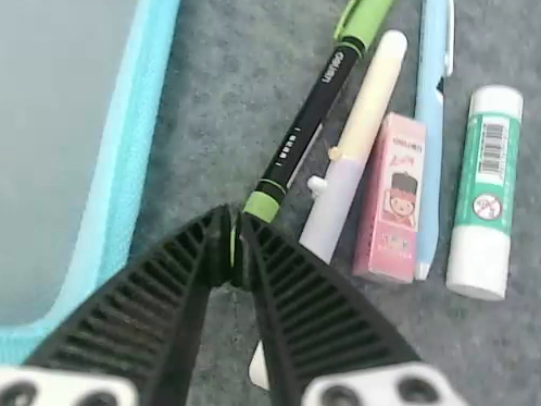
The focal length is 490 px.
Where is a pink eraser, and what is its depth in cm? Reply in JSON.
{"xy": [390, 197], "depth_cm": 17.1}
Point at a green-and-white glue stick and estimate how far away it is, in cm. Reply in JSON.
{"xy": [485, 189], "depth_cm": 18.4}
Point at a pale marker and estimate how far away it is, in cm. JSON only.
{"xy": [356, 132], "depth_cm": 18.2}
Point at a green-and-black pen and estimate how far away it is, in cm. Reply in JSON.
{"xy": [314, 96], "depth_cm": 18.1}
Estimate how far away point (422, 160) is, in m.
0.180
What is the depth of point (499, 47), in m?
0.233
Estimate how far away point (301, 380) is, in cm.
7.8
